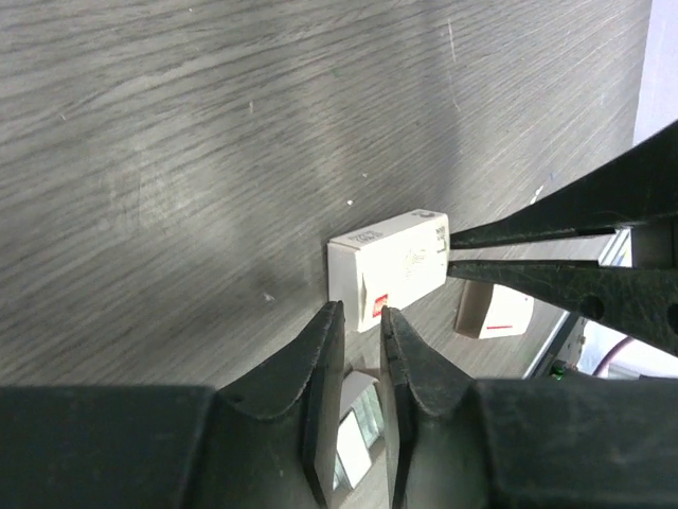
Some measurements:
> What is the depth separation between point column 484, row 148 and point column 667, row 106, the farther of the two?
About 249mm.
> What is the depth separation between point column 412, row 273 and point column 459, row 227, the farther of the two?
About 59mm.
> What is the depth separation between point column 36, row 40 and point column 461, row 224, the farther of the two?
About 140mm.
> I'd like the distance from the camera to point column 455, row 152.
About 207mm.
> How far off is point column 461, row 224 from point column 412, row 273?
About 73mm.
